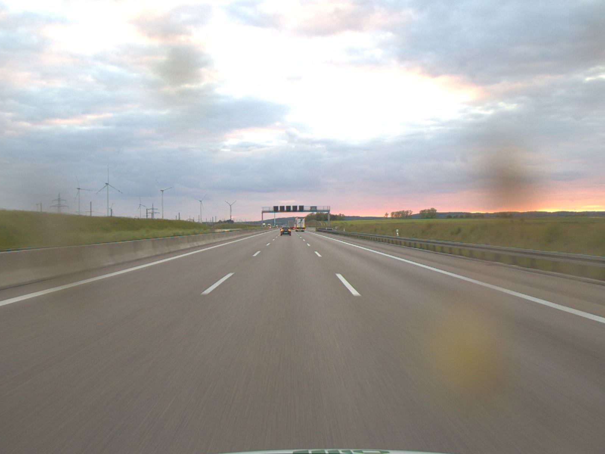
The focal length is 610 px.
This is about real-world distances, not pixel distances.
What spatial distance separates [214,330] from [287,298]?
394cm

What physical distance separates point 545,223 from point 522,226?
4223 millimetres

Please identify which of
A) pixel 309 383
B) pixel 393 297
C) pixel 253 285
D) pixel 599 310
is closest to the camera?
pixel 309 383

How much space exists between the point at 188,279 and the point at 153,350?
33.1 ft

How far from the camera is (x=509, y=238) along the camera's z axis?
1154 inches

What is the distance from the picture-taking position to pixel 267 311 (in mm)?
10915

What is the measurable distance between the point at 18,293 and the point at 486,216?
1352 inches

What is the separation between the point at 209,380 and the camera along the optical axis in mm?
6039

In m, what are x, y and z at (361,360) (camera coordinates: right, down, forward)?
(0.66, 1.43, 6.86)

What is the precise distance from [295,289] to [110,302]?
171 inches

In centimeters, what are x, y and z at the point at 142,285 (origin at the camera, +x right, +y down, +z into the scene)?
(-407, 141, 1554)

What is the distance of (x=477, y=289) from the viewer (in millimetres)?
15042

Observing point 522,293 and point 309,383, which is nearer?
point 309,383

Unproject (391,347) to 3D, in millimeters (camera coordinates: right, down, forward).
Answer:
(1113, 1439, 7668)

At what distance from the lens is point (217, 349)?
7.58 meters

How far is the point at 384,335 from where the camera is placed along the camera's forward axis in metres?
8.56

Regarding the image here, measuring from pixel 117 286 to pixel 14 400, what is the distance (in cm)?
1011

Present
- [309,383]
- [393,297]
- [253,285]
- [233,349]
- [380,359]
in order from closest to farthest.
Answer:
[309,383] < [380,359] < [233,349] < [393,297] < [253,285]

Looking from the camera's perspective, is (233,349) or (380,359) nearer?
(380,359)

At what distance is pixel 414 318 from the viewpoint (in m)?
10.2

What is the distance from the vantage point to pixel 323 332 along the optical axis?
8.79 m

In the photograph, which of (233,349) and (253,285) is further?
(253,285)

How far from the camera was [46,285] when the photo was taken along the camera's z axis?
15.2 m
